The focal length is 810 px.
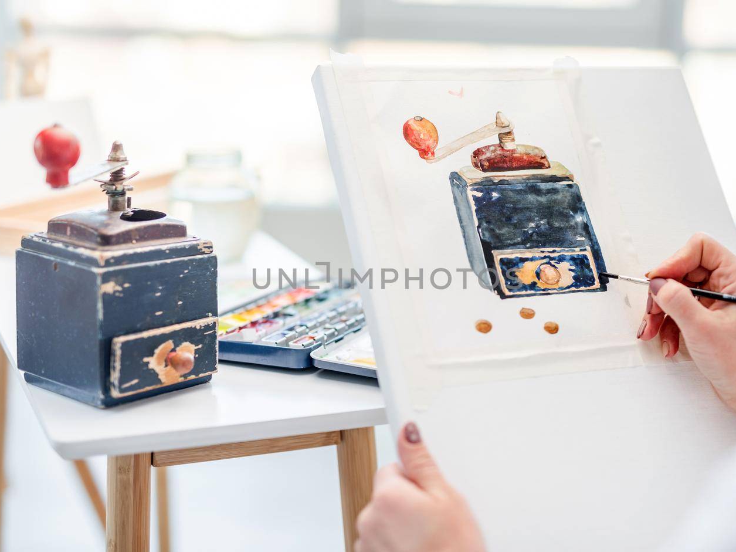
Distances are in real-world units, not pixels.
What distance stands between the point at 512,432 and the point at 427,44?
74.8 inches

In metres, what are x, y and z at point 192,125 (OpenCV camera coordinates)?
(-0.52, -0.44, 2.38)

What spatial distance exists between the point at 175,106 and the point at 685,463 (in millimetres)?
1991

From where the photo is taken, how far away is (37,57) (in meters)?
1.75

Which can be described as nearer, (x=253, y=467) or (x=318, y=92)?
(x=318, y=92)

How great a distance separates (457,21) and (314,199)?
677 mm

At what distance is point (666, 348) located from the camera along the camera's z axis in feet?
2.47

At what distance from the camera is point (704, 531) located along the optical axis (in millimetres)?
459

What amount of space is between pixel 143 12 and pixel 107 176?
169 centimetres

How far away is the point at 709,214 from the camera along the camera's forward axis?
0.85m

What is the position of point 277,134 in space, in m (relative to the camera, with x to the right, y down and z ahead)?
(-0.27, -0.42, 2.41)

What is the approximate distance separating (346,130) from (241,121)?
172 cm

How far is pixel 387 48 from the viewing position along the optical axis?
2382 mm

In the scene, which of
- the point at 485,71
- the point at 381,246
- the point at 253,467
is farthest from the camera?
the point at 253,467

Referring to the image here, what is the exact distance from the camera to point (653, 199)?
2.75 feet

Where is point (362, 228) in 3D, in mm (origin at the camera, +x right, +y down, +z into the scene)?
(-5, -41, 707)

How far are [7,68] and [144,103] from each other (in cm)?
56

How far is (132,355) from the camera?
0.71m

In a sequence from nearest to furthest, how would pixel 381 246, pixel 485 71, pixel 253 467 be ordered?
pixel 381 246, pixel 485 71, pixel 253 467

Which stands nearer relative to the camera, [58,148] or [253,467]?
[58,148]

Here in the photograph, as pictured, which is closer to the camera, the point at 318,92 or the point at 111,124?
the point at 318,92

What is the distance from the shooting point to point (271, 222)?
8.20ft

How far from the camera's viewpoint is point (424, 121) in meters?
0.78
